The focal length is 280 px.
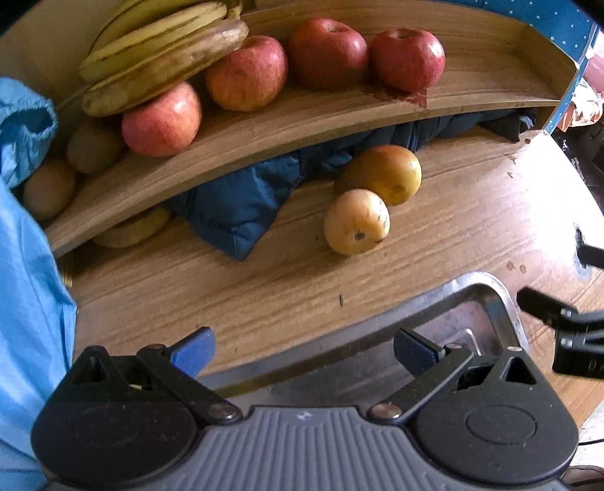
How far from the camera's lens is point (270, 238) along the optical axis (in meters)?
0.238

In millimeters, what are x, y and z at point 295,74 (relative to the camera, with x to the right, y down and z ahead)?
(-7, -154, 196)

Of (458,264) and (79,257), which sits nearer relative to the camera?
(458,264)

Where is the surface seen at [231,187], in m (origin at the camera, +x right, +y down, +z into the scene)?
(-0.055, -0.055, 0.205)

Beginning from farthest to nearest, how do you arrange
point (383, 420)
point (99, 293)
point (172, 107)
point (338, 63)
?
point (99, 293) → point (338, 63) → point (172, 107) → point (383, 420)

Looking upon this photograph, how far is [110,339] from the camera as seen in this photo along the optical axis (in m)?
0.211

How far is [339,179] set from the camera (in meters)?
0.226

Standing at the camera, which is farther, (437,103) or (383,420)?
(437,103)

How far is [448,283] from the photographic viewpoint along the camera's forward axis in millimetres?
199

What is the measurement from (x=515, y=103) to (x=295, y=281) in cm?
31.8

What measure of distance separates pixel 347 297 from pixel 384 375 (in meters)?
0.069

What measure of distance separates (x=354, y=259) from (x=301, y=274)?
4.6 cm

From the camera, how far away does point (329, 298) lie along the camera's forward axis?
217 mm

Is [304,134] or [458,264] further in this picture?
[458,264]

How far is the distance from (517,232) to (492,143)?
124 mm

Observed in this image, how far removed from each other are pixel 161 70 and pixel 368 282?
214 millimetres

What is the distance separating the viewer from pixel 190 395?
0.209ft

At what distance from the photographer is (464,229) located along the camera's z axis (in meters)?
0.229

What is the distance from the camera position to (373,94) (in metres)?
0.206

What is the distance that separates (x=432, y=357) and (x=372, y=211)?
0.119 meters

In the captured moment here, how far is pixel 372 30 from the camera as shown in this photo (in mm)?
198

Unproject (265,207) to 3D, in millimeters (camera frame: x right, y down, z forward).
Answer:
(-31, -43, 227)

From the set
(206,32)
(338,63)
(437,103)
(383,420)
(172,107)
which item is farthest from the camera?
(437,103)
